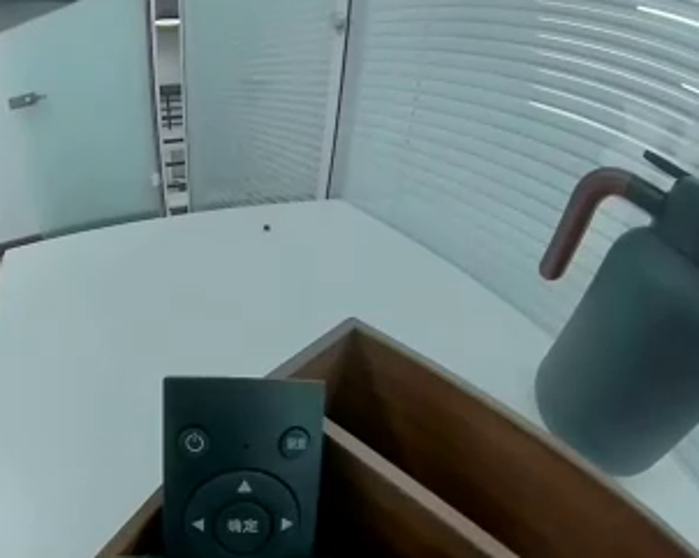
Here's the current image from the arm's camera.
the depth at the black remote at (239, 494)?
8.1cm
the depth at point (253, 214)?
60.8cm
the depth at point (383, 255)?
54.0cm
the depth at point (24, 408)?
17.5cm
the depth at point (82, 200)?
217.5cm
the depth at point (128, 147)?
225.1cm
